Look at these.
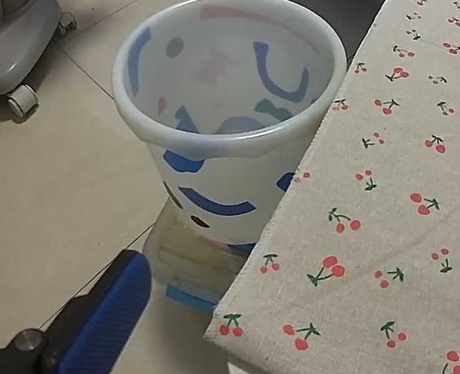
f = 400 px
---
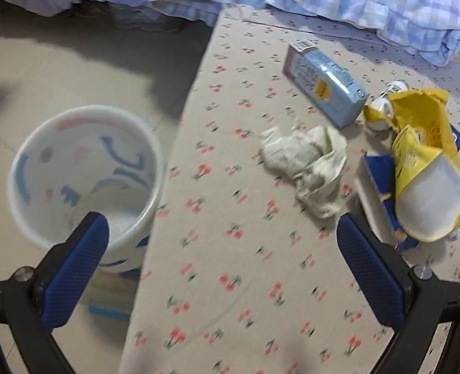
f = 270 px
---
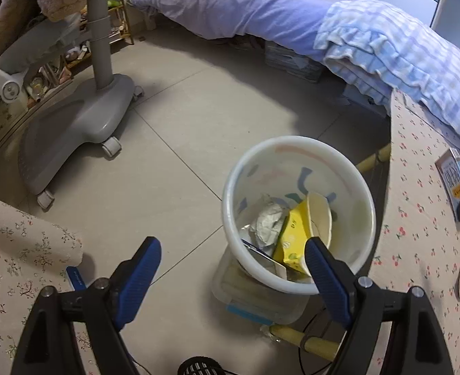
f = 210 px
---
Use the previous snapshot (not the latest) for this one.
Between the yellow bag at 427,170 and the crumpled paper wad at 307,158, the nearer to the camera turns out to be the yellow bag.
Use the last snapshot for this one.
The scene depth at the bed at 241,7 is 56.5 centimeters.
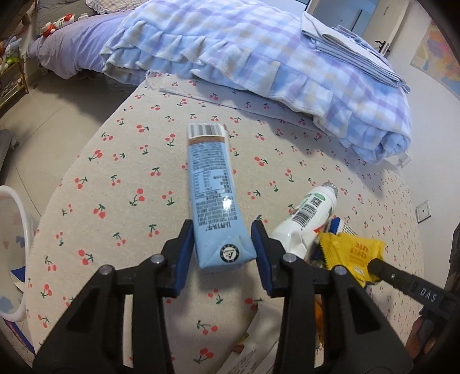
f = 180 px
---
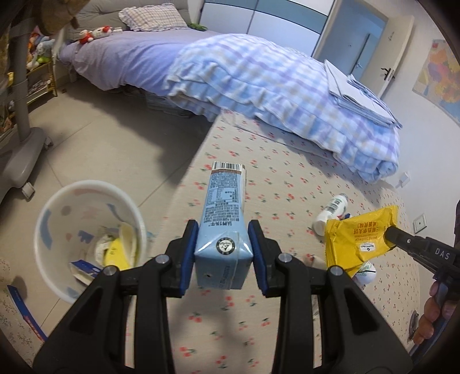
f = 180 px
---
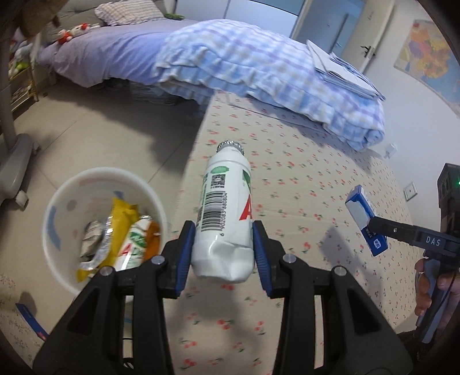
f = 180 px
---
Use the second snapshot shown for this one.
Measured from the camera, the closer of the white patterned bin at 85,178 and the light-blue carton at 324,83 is the light-blue carton.
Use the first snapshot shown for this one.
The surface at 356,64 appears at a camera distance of 26.5 centimeters.
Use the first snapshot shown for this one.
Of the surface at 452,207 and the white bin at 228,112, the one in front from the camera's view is the surface at 452,207.
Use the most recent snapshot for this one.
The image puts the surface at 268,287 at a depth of 6.6 centimeters.
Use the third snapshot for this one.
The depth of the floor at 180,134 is 66.0 centimeters.
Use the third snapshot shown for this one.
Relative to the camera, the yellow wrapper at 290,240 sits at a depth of 30.2 centimeters.
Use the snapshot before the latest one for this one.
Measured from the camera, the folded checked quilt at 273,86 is 36.2 centimeters away.
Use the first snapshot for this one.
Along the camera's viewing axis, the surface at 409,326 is 16.1 centimeters out.
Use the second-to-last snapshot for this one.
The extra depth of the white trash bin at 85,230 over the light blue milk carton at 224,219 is 16.3 centimeters.
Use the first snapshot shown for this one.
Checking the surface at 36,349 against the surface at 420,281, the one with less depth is the surface at 36,349.
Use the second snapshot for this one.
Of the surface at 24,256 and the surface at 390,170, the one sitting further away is the surface at 24,256.
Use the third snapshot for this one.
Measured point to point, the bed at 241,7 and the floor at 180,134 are 53.8 centimeters apart.
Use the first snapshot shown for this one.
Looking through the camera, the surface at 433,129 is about 22.4 centimeters away.
